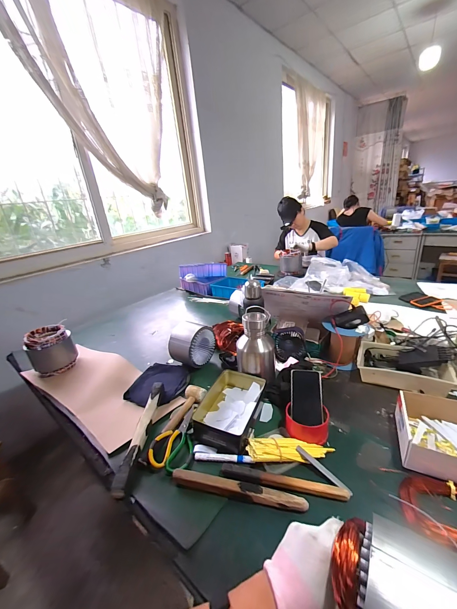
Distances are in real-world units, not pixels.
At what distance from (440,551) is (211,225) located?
2.520m

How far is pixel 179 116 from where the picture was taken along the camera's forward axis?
2330 millimetres

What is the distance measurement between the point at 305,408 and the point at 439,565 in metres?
0.382

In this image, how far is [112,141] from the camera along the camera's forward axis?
1664mm

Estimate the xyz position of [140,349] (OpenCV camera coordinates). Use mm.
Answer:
(-406, 209, 1178)

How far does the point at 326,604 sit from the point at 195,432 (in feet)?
1.362

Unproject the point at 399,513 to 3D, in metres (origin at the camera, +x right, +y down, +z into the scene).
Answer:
(0.323, 0.395, 0.484)

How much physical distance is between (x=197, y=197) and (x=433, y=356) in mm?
2259

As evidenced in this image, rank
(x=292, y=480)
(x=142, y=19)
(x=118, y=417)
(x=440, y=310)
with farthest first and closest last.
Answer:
(x=142, y=19)
(x=440, y=310)
(x=118, y=417)
(x=292, y=480)

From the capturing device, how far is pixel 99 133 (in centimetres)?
161.5

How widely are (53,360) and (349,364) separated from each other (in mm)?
1070

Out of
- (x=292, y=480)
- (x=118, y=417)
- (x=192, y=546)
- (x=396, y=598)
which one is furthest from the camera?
(x=118, y=417)

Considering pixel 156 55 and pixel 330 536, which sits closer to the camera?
pixel 330 536

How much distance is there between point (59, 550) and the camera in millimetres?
1132

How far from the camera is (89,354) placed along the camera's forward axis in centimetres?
106.2

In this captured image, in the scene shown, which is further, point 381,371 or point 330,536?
point 381,371

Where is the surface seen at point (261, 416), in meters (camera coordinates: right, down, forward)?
(0.093, 0.314, 0.720)

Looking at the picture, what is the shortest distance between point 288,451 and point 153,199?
190.2 centimetres

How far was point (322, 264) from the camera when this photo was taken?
1652 mm

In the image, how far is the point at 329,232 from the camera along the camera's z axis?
6.686 feet

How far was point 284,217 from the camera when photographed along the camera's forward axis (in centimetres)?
194.9

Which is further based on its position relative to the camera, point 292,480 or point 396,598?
point 292,480

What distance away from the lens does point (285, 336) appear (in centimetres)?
95.5
